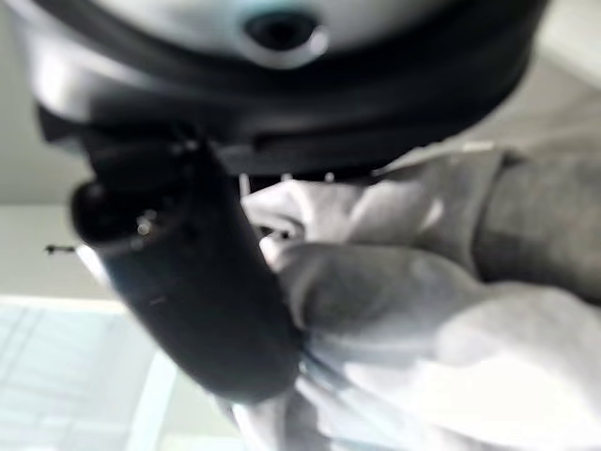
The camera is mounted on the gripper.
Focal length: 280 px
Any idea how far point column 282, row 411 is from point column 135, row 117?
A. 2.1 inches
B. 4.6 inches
B.

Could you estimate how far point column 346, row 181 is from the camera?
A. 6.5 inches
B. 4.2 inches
B.

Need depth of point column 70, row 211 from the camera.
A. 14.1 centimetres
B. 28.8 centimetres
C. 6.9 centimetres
C.

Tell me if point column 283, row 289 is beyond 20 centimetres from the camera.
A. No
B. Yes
A.

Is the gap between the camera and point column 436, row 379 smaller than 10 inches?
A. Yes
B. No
A.

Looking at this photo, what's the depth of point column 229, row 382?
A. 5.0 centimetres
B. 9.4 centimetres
B.

